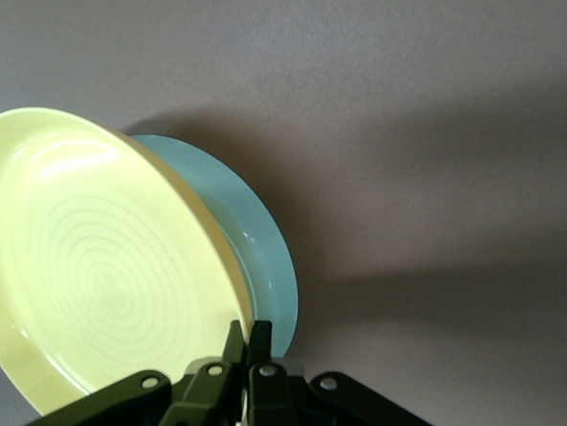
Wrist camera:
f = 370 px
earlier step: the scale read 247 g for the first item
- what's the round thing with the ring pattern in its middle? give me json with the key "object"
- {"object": "plate"}
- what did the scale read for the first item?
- 247 g
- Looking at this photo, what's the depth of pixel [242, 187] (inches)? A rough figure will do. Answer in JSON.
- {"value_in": 8}
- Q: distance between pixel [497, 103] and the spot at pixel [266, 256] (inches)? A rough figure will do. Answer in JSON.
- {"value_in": 5}
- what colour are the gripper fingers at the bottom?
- the gripper fingers are black.
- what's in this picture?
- two round dishes, one pale yellow and one light blue partly behind it, sit against a plain grey surface with a black gripper at the bottom edge.
